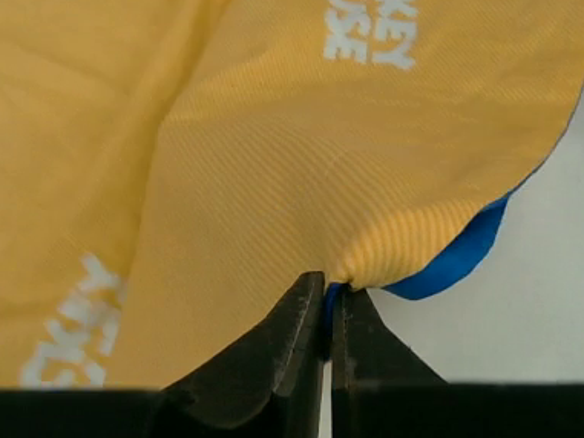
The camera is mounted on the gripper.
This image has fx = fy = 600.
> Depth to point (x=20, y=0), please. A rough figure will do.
approx. 40 cm
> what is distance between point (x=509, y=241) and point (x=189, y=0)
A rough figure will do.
approx. 29 cm
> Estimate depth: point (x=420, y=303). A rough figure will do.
approx. 41 cm
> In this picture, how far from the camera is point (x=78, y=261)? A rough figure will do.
approx. 37 cm
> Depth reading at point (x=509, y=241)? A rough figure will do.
approx. 43 cm
